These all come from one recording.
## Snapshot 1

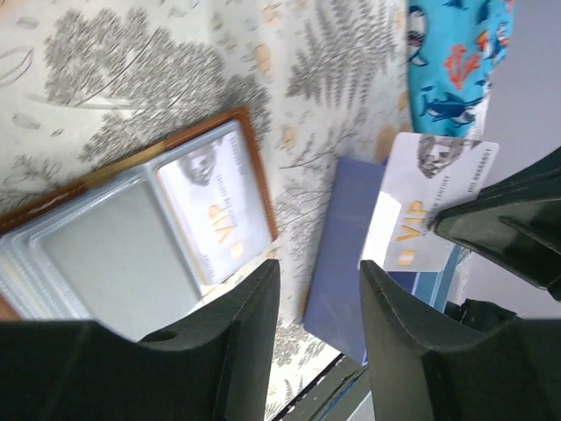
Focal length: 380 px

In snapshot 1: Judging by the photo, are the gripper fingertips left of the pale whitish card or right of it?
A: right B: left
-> B
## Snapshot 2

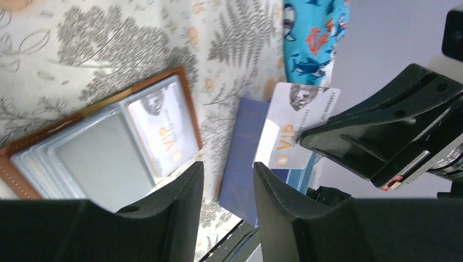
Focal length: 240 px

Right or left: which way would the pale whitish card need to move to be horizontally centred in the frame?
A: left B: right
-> A
